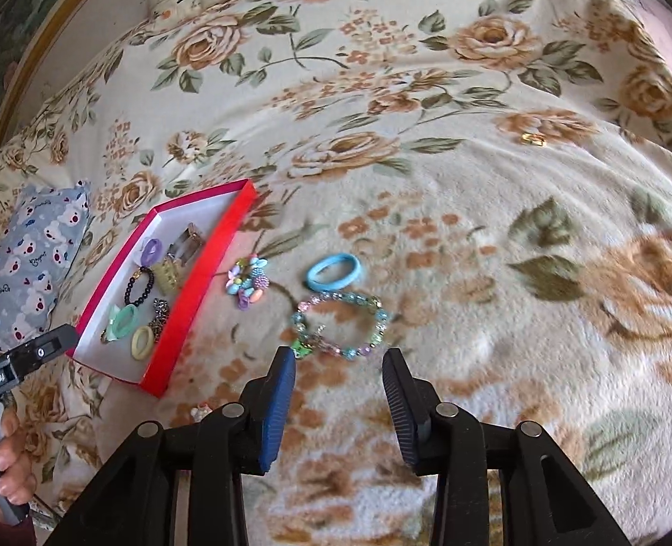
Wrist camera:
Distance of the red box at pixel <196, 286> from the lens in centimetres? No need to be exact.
26 centimeters
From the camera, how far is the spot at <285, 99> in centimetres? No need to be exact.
50 centimeters
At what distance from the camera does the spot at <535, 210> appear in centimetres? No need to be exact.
19 centimeters
